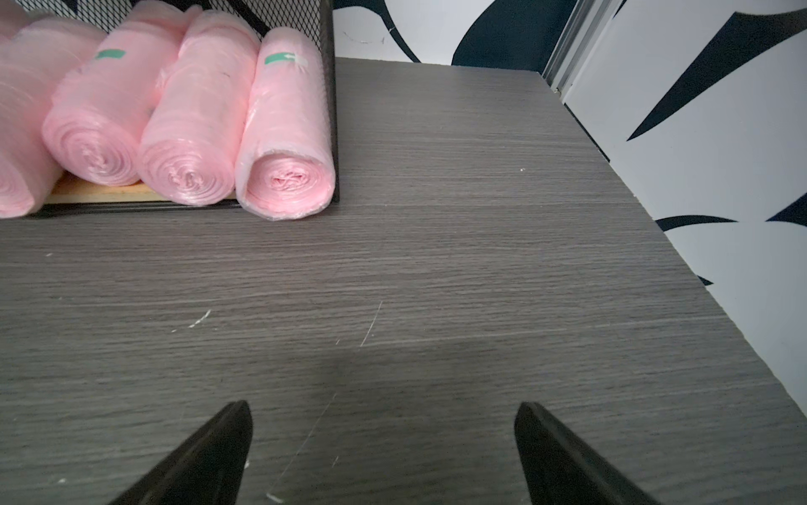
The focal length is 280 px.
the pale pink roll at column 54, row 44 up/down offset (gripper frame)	up: 119 millimetres
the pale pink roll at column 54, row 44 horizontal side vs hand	left
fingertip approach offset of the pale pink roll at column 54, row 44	149 millimetres
